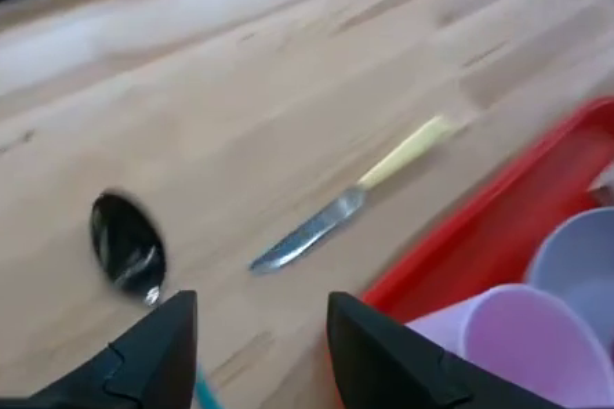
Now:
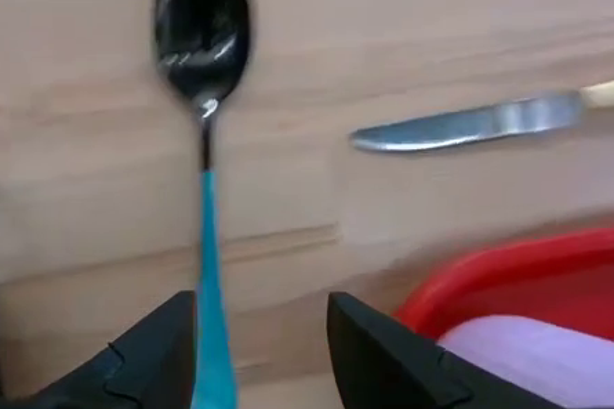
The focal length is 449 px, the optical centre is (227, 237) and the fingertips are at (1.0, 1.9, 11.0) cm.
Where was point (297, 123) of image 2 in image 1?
[212, 278]
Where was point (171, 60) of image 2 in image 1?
[119, 277]
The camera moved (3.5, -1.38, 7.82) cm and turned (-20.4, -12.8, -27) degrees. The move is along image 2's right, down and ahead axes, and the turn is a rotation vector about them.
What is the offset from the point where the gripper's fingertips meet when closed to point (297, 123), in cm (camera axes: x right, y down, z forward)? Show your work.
Match in image 1: (212, 278)
Lens distortion: small
Corrected for the turn = (212, 278) rotated by (20.4, 12.8, 27) degrees = (333, 132)
Parallax in x = 333 − 297 = 36 px
Pixels from centre = 333 − 227 = 106 px
Depth = (focal length × move right − pixels from centre × move ahead) ÷ parallax = (449 × 3.5 − 106 × 7.82) ÷ 36 = (1571.5 − 828.92) ÷ 36 = 742.58 ÷ 36 = 20.6 cm
Right of the camera = (x − centre x) × depth ÷ focal length = (297 − 227) × 20.6 ÷ 449 = 3.2 cm
Down from the camera = (y − centre y) × depth ÷ focal length = (123 − 237) × 20.6 ÷ 449 = -5.2 cm
Offset = (right, down, depth) − fingertips = (3.2, -5.2, 20.6) − (1.0, 1.9, 11.0) = (2.2, -7.1, 9.6) cm
Between the fingers? no
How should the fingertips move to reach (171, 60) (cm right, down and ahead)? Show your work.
Match in image 1: (119, 277)
Lens distortion: small
Corrected for the turn = (119, 277) rotated by (20.4, 12.8, 27) degrees = (248, 89)
Parallax in x = 248 − 171 = 77 px
Pixels from centre = 248 − 227 = 21 px
Depth = (focal length × move right − pixels from centre × move ahead) ÷ parallax = (449 × 3.5 − 21 × 7.82) ÷ 77 = (1571.5 − 164.22) ÷ 77 = 1407.28 ÷ 77 = 18.3 cm
Right of the camera = (x − centre x) × depth ÷ focal length = (171 − 227) × 18.3 ÷ 449 = -2.3 cm
Down from the camera = (y − centre y) × depth ÷ focal length = (60 − 237) × 18.3 ÷ 449 = -7.2 cm
Offset = (right, down, depth) − fingertips = (-2.3, -7.2, 18.3) − (1.0, 1.9, 11.0) = (-3.3, -9.1, 7.3) cm
Between the fingers? no
